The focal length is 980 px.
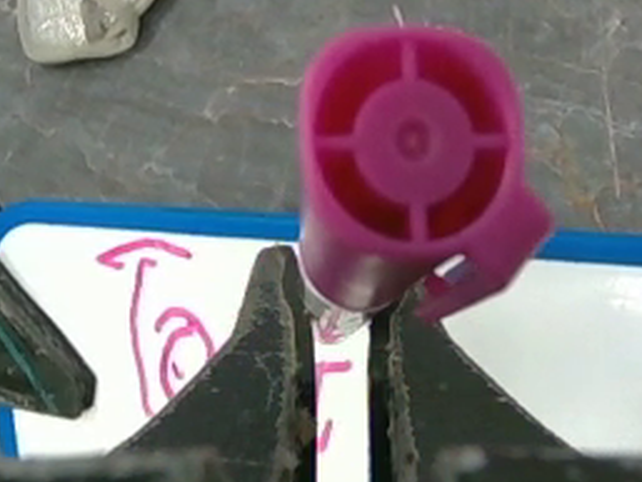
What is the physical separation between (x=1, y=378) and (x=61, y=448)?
2.6 centimetres

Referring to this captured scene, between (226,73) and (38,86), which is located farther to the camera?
(38,86)

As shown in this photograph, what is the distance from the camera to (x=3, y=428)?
0.276m

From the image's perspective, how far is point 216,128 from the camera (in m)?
0.456

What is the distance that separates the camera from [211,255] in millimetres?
236

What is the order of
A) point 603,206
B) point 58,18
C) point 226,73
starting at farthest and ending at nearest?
1. point 58,18
2. point 226,73
3. point 603,206

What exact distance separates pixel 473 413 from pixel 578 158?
1.008 feet

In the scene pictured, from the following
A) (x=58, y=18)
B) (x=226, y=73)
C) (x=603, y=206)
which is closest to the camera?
(x=603, y=206)

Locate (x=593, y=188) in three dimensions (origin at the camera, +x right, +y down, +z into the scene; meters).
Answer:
(0.105, -0.020, 0.371)

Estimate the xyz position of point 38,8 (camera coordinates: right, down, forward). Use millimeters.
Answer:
(-149, -124, 515)

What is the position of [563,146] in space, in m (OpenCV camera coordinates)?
(0.096, -0.038, 0.383)

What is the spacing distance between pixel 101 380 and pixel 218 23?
26.7 cm

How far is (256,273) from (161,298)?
0.113 m

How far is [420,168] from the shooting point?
62mm

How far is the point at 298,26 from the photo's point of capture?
0.463 m

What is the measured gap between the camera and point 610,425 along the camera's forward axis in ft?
0.671

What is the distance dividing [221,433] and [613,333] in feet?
0.439

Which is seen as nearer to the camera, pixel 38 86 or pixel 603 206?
pixel 603 206

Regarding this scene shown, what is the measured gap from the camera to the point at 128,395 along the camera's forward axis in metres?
0.257

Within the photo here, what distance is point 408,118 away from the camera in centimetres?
6.1

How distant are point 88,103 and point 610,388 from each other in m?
0.357

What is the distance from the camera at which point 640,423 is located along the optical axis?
0.202 meters
